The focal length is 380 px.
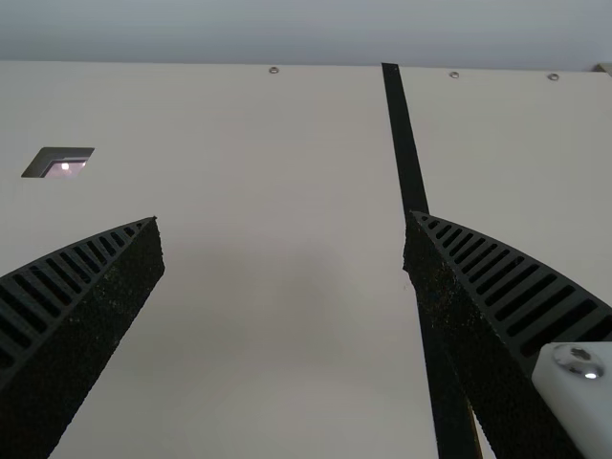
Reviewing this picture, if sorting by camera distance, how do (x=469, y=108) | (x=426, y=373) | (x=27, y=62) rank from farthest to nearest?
(x=27, y=62)
(x=469, y=108)
(x=426, y=373)

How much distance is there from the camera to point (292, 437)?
250mm

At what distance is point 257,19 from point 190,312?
45.0cm

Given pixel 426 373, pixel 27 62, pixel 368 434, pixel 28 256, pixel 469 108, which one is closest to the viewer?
pixel 368 434

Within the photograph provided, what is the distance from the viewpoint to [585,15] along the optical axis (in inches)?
20.81

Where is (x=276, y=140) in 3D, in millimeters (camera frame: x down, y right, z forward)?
(-105, -35, 443)

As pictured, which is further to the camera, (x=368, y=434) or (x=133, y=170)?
(x=133, y=170)

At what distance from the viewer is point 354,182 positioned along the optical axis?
400 millimetres

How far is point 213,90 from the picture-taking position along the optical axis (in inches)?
20.04

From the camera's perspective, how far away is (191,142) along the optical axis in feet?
1.445

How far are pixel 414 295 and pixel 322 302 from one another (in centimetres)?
7.8

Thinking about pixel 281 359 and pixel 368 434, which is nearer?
pixel 368 434

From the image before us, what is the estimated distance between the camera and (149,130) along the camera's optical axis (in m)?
0.454

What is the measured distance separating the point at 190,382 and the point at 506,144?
0.418 m

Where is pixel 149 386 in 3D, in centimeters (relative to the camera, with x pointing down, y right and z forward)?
(11.5, -11.4, 27.1)

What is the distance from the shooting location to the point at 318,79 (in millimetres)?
525

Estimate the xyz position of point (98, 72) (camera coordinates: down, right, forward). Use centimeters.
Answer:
(-22.8, -30.4, 54.1)

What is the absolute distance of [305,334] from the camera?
296 mm

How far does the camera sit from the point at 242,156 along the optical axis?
1.395ft

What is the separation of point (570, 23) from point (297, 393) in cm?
62.7

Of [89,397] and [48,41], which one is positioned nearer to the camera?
[89,397]

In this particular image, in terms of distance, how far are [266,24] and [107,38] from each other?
0.820ft

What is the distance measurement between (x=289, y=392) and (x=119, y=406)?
12.0 centimetres
